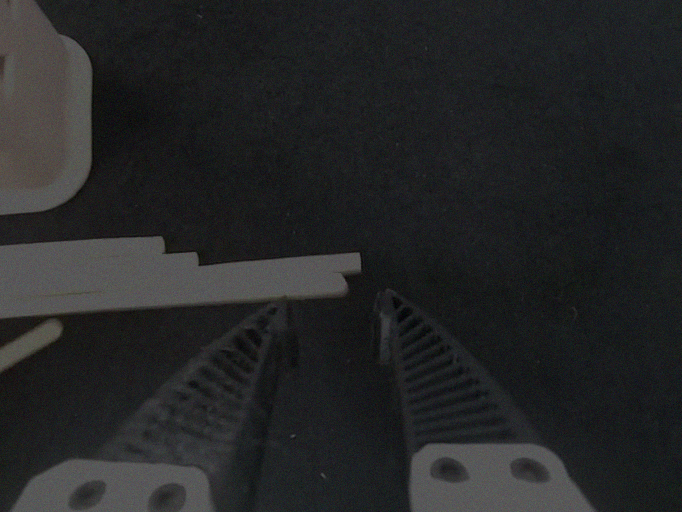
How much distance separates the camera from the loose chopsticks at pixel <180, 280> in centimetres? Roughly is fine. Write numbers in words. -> Sixteen centimetres
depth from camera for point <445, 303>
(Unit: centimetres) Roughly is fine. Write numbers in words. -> Sixteen centimetres
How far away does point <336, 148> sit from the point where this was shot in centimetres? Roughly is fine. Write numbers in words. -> Eighteen centimetres
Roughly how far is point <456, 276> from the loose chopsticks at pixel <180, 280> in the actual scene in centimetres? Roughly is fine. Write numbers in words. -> Nine centimetres
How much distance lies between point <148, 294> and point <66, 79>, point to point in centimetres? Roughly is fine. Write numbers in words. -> Nine centimetres
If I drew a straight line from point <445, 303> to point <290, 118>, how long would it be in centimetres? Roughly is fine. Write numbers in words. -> Nine centimetres
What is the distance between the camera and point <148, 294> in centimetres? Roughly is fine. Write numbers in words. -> Sixteen centimetres
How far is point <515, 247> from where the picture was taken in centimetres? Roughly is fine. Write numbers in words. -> Seventeen centimetres
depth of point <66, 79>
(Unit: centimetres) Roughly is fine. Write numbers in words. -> Eighteen centimetres
